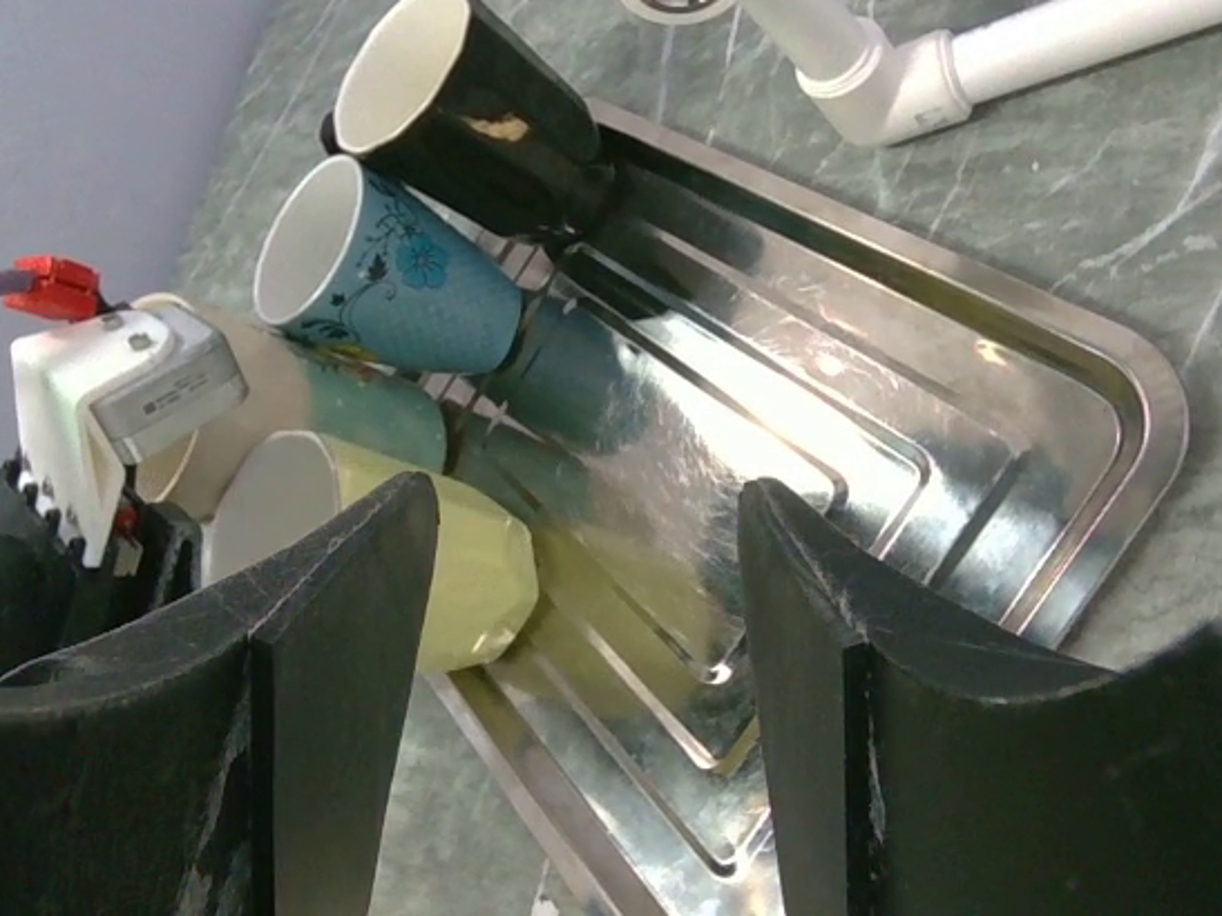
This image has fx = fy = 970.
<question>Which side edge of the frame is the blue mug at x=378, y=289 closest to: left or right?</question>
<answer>left</answer>
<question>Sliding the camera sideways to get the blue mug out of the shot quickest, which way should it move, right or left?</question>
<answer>right</answer>
